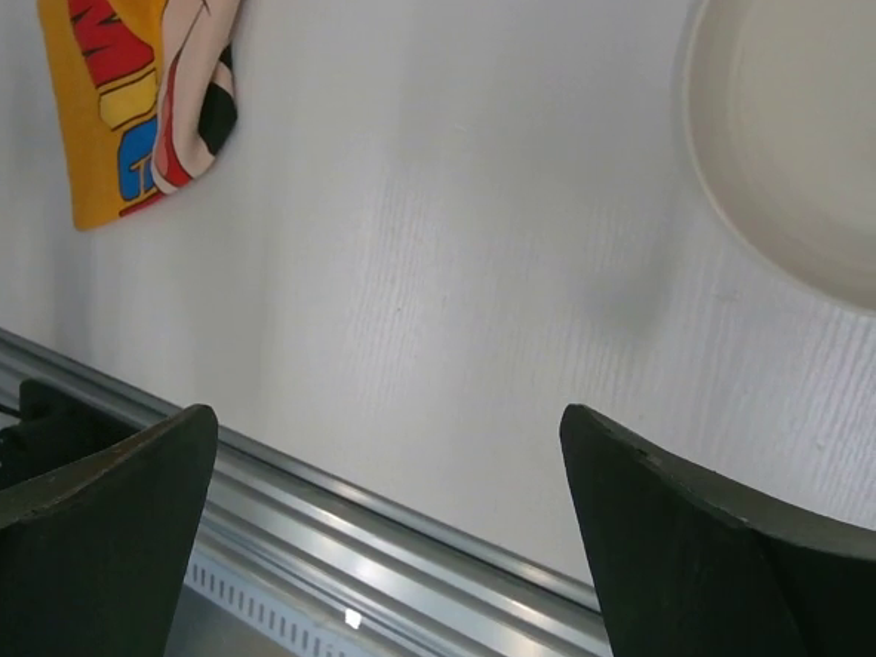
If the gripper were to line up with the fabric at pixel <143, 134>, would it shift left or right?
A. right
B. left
B
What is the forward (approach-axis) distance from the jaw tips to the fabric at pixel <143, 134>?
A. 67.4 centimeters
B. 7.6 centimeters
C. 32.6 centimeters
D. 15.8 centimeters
C
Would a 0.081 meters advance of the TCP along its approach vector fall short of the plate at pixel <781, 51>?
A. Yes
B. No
A
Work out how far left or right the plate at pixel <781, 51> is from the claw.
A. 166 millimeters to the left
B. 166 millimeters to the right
B
